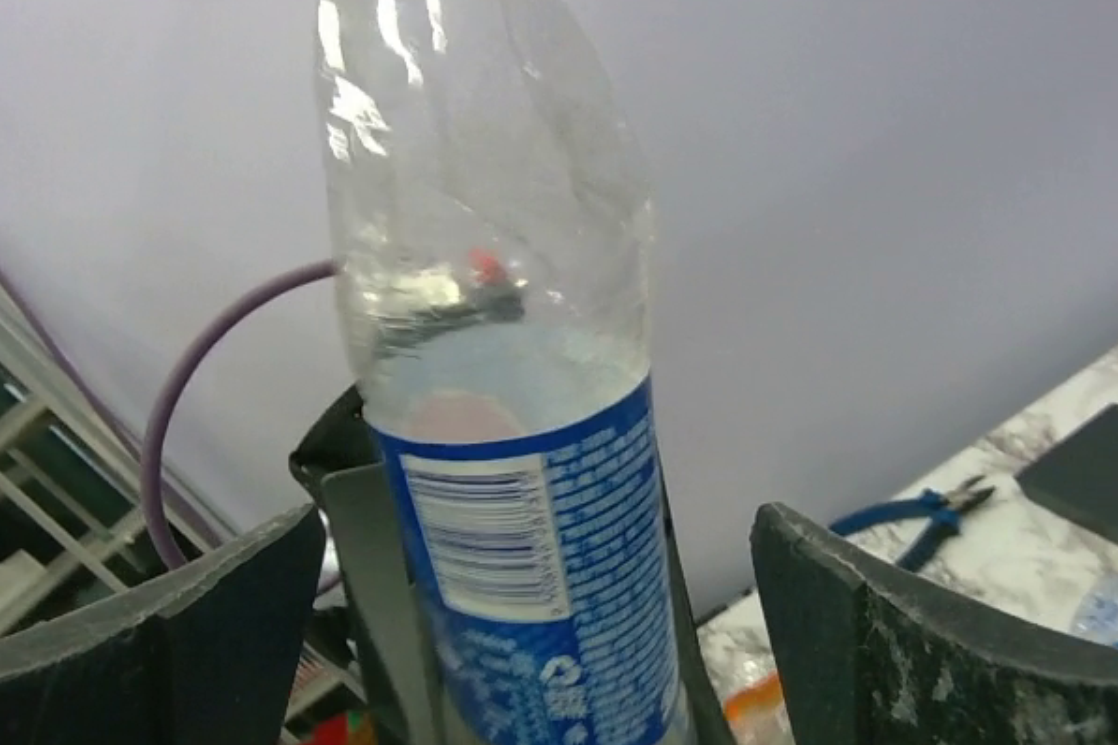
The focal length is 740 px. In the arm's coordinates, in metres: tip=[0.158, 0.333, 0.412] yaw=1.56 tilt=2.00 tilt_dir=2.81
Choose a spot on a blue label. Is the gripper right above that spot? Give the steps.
Blue label: pixel (534, 538)
Where the gripper would land: (535, 522)
Gap right in the picture ~ 0.003 m
Gap up in the picture ~ -0.016 m
Picture right, in the arm's axes = (cos(yaw), sin(yaw)) = (cos(1.56), sin(1.56)) = (0.011, 1.000)
Picture up, in the arm's axes = (-sin(yaw), cos(yaw)) = (-1.000, 0.011)
Move = gap right * picture right + gap up * picture up = 0.003 * (0.011, 1.000) + (-0.016) * (-1.000, 0.011) = (0.016, 0.003) m
Goal = tip + move = (0.158, 0.333) + (0.016, 0.003) = (0.174, 0.336) m
Distance to move = sqrt(0.016**2 + 0.003**2) = 0.016 m
Lined up (within 0.02 m)? 0.016 < 0.02, so yes
